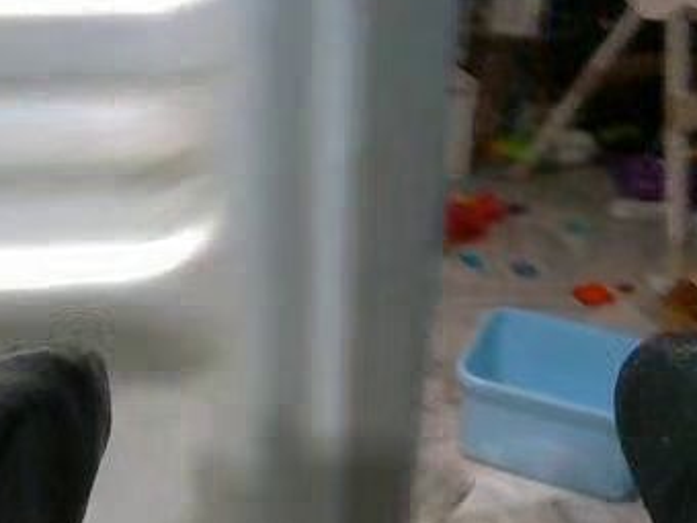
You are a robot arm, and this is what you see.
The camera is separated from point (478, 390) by 1.240 m.
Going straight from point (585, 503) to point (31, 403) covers 1.277 m.
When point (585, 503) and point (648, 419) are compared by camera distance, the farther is point (585, 503).
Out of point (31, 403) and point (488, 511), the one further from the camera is point (488, 511).
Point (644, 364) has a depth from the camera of 0.099 m.
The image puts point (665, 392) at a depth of 0.093 m.
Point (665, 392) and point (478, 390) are 1.171 m apart.
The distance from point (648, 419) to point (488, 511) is 1.192 m.
